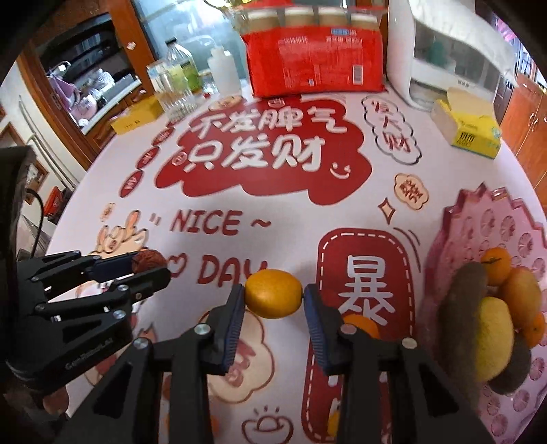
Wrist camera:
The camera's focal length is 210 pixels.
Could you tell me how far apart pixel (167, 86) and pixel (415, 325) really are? 718 mm
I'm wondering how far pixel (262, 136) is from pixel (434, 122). 340 mm
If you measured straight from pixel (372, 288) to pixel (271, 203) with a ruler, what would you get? 138 mm
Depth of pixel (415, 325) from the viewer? 143 mm
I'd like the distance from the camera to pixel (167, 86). 423 mm
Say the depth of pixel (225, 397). 139 mm
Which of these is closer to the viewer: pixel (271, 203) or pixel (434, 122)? pixel (271, 203)
